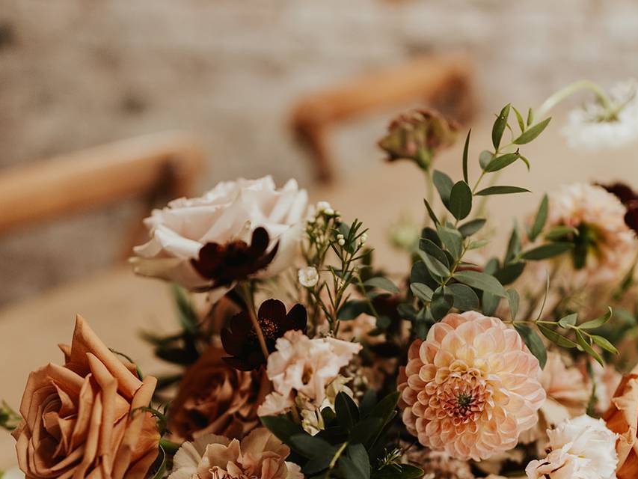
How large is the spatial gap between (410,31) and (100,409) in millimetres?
2579

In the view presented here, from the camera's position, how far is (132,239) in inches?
57.8

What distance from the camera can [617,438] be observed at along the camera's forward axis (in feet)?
1.37

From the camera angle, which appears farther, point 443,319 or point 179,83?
point 179,83

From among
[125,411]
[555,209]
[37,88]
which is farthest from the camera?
[37,88]

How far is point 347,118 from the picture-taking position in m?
1.85

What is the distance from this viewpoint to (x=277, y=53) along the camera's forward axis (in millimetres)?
2488

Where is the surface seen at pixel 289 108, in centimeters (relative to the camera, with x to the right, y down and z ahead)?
(-13, -57, 254)

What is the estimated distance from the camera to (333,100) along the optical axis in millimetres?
1777

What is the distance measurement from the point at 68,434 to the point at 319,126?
1.39 m

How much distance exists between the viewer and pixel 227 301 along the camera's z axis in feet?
1.87

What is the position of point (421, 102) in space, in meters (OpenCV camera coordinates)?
(0.43, -0.57, 2.42)

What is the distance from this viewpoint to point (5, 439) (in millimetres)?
768

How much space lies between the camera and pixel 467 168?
0.49 metres

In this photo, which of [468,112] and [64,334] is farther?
[468,112]

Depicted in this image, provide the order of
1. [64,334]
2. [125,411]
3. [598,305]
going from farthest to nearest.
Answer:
[64,334]
[598,305]
[125,411]

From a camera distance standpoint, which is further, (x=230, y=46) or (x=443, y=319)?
(x=230, y=46)

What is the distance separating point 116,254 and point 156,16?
917 millimetres

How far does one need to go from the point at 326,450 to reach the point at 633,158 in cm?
130

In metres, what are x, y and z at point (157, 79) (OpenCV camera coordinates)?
(-0.62, -0.62, 2.27)

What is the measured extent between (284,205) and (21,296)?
2039 mm

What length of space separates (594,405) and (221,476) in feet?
1.14

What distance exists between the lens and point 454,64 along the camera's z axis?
214cm
